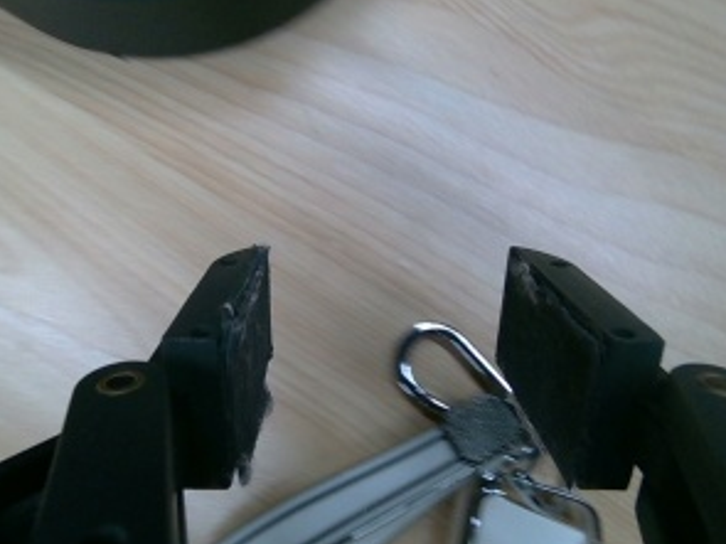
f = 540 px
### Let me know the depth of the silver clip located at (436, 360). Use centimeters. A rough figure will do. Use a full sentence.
As far as I can tell, the silver clip located at (436, 360) is 15cm from the camera.

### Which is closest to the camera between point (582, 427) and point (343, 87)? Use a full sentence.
Measured from the camera, the closer of point (582, 427) and point (343, 87) is point (582, 427).

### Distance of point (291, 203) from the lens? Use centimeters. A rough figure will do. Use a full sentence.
From where the picture was taken, point (291, 203) is about 15cm away.

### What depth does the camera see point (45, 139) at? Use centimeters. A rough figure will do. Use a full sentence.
As far as I can tell, point (45, 139) is 15cm from the camera.

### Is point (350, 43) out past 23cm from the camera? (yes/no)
no

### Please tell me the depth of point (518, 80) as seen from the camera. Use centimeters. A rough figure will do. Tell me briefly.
The range from the camera to point (518, 80) is 16cm.

